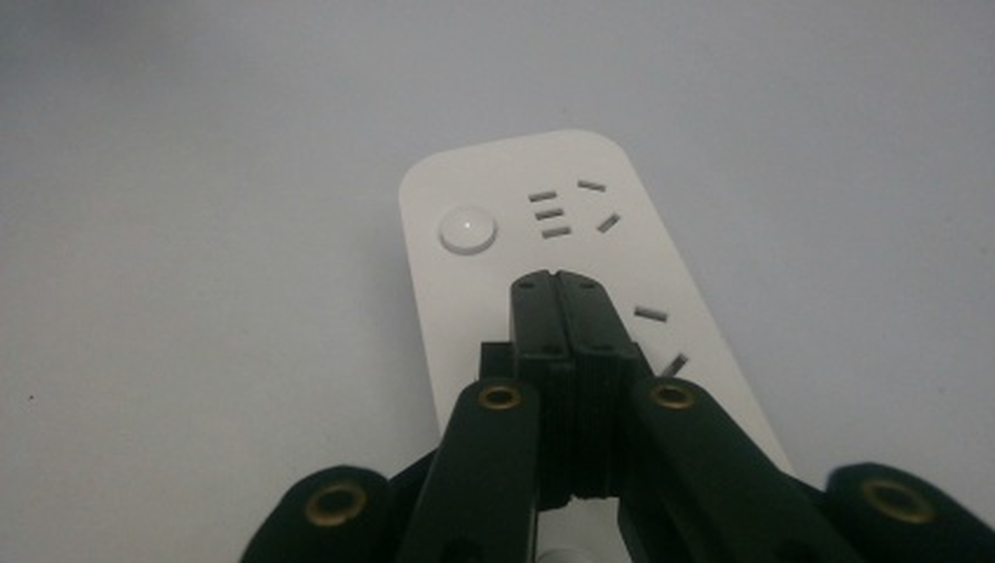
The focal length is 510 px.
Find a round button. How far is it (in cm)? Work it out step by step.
Location: (468, 228)
Edge pixels: (440, 231), (496, 231)
Size in pixels = 496 − 440 = 56 px
Physical size ≈ 1.5 cm
Distance from the camera = focal length × physical size / size in pixels = 510 × 1.5 / 56 = 13.7 cm
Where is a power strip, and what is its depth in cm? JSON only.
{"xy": [519, 205], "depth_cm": 14.3}
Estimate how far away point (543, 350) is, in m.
0.077
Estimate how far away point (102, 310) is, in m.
0.159
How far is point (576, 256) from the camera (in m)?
0.133
